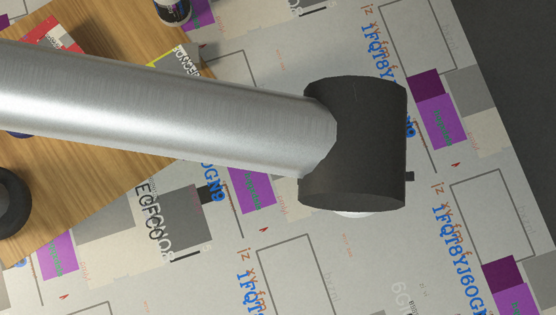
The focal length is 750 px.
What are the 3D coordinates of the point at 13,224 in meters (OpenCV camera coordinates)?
(-0.377, 0.096, 1.074)

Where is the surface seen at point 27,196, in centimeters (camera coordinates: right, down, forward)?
(-36.3, 5.7, 109.4)

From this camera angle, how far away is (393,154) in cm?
55.0

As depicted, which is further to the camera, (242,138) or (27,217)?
(27,217)

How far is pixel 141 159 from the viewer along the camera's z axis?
112.9 centimetres

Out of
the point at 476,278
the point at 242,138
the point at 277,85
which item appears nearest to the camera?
the point at 242,138

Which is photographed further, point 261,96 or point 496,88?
point 496,88

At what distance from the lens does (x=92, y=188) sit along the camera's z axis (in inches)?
44.06

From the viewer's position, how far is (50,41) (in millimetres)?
1094

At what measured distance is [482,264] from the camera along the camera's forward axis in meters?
1.09

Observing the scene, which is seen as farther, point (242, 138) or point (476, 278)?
point (476, 278)

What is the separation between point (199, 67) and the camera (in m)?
1.15

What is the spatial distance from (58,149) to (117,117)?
0.66 m

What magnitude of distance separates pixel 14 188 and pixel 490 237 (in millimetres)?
695

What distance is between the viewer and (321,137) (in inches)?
21.35

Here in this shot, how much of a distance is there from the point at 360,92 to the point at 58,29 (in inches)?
26.85

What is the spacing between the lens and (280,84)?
45.58 inches

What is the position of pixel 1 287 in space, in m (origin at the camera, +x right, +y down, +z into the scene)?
(-0.399, 0.187, 1.088)

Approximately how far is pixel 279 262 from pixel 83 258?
0.29 meters

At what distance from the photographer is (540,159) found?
104.8 cm

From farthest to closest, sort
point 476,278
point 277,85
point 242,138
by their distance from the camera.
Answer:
1. point 277,85
2. point 476,278
3. point 242,138

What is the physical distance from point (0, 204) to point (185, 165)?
0.870ft

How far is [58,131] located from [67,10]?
2.407 ft
